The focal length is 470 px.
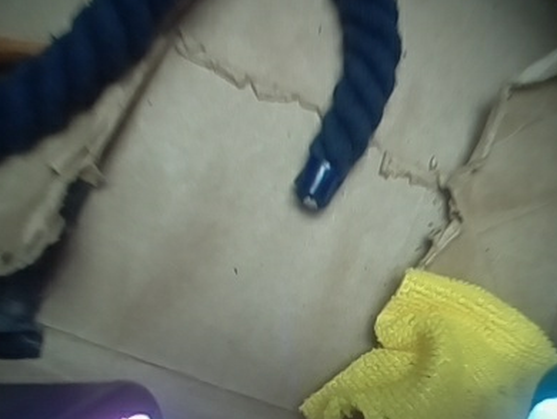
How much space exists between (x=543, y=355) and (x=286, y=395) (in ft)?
0.253

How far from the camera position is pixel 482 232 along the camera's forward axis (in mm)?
147

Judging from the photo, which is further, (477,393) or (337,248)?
(337,248)

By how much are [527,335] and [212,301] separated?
3.66 inches

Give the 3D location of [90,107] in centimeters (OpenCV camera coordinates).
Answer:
(-5.2, -2.8, 13.6)

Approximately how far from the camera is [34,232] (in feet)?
0.402

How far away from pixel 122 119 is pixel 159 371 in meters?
0.074

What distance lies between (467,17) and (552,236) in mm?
78

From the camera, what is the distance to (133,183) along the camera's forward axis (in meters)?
0.142

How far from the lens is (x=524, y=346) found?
0.403 ft

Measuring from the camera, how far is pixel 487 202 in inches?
5.79

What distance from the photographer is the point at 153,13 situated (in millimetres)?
130

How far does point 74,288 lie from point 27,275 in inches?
0.52

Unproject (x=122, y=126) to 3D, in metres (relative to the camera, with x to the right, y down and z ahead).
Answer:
(-0.046, -0.024, 0.143)

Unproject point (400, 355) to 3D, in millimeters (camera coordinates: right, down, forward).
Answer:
(34, 40, 126)

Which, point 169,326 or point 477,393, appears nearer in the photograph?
point 477,393

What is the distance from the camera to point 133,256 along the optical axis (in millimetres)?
141

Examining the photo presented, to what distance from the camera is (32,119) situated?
0.129 m

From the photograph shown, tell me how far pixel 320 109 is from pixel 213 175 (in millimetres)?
39

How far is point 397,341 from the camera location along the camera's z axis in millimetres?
128
